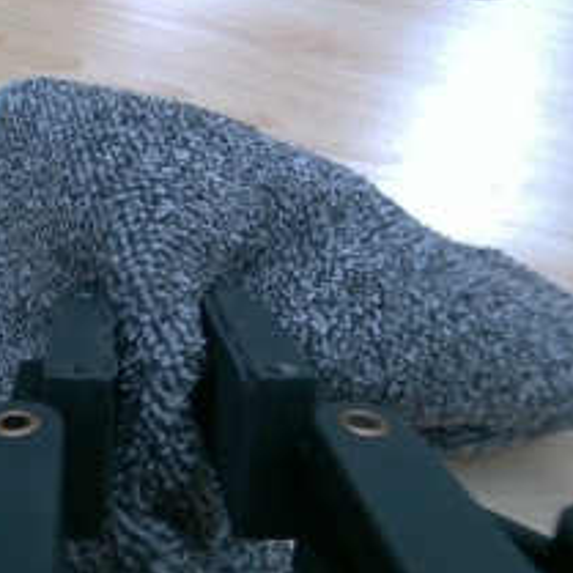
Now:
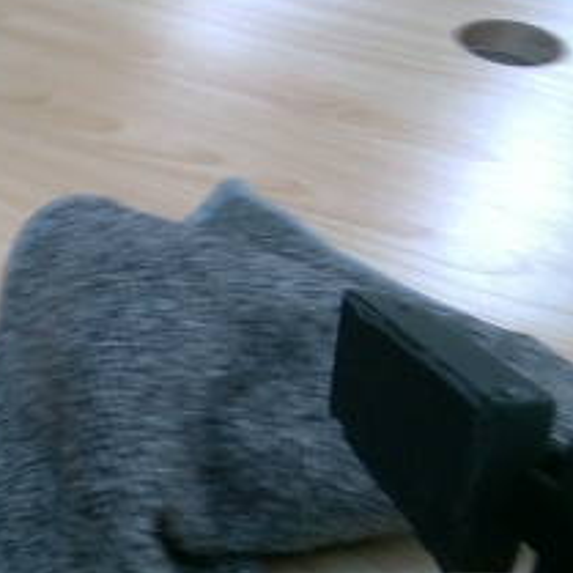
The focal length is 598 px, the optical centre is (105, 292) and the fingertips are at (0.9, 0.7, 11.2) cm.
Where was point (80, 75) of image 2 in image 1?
[38, 15]
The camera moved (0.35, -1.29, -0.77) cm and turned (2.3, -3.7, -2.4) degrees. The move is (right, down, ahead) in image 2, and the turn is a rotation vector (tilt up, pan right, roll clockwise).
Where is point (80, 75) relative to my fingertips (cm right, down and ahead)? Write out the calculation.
In image 1: (38, 15)
Lens distortion: small
Without the rotation = (38, 15) rotated by (-2.3, 3.7, 2.4) degrees = (89, 43)
Parallax in y = 43 - 75 = -32 px
Pixels from centre = 43 - 292 = -249 px
Depth = (focal length · move down - pixels from centre · move ahead) / parallax = (598 · (-1.29) - (-249) · (-0.77)) / (-32) = (-771.42 - 191.73) / (-32) = -963.15 / (-32) = 30.1 cm
Right of the camera = (x - centre x) · depth / focal length = (80 - 105) · 30.1 / 598 = -1.3 cm
Down from the camera = (y - centre y) · depth / focal length = (75 - 292) · 30.1 / 598 = -10.9 cm
Offset = (right, down, depth) - fingertips = (-1.3, -10.9, 30.1) - (0.9, 0.7, 11.2) = (-2.2, -11.6, 18.9) cm
Between the fingers? no
